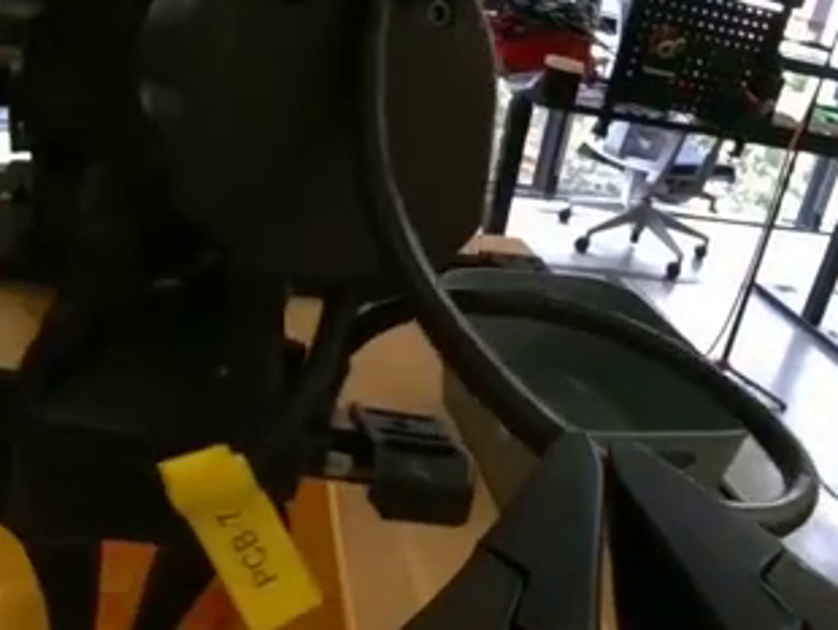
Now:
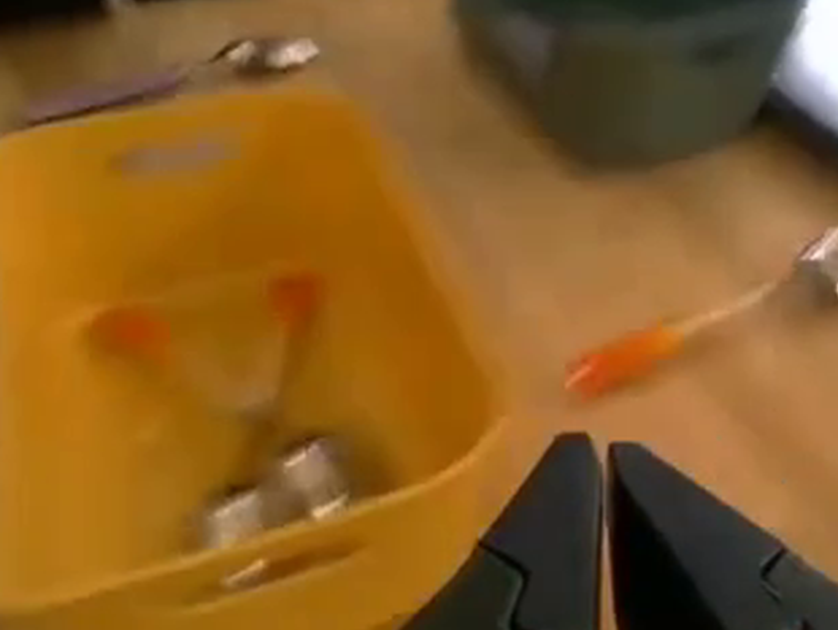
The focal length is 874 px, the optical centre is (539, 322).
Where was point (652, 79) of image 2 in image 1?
hidden
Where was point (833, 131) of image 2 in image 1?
hidden
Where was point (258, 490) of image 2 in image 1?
out of view
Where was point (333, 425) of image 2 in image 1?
out of view
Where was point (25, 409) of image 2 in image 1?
out of view
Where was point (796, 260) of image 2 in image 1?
out of view
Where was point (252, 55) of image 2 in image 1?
hidden
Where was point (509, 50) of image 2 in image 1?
[483, 410]
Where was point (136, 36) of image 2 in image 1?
hidden
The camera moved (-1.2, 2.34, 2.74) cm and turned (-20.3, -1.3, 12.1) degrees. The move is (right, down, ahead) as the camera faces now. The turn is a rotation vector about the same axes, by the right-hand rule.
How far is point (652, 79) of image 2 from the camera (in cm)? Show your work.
Match in image 1: hidden, so can't triangulate
Estimated depth ≈ 40.7 cm
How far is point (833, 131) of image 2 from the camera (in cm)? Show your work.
Match in image 1: hidden, so can't triangulate
Estimated depth ≈ 46.0 cm
